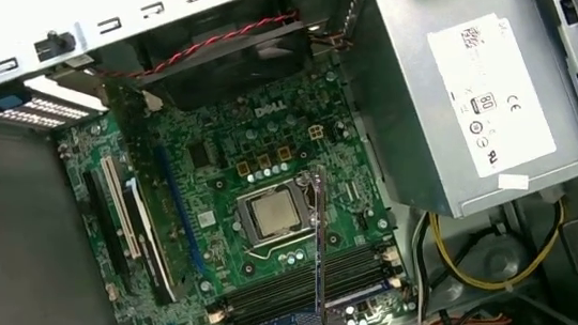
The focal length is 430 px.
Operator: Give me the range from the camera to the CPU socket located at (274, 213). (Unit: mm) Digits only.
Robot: 351
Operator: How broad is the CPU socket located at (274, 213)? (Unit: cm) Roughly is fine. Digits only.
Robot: 6
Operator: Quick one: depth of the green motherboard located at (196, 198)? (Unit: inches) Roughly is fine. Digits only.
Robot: 14
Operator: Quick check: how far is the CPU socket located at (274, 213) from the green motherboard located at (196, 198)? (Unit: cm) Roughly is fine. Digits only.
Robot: 7
